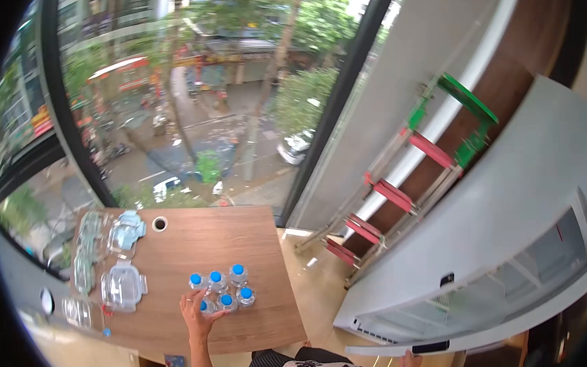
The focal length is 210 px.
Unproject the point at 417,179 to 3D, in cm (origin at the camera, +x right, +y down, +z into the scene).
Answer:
(68.0, -1.4, 100.9)

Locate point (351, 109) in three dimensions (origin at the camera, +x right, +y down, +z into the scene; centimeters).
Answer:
(23.6, -30.2, 79.5)

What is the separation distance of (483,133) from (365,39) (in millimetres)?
588

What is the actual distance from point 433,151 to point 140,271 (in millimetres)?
1240

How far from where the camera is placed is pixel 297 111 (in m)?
6.632

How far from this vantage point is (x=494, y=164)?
0.562 metres

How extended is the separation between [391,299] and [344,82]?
43.04 inches

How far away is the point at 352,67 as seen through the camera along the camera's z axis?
0.691m

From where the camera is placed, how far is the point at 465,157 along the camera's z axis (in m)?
0.627

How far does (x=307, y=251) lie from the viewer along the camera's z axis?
1540mm

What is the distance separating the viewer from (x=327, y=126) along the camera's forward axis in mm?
921

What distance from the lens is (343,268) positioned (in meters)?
1.496

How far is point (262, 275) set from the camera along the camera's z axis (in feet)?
2.270

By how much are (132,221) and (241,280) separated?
51.0cm

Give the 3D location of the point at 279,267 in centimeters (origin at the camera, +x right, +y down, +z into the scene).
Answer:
(-5.5, 31.4, 73.9)

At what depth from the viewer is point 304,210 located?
132.7 cm
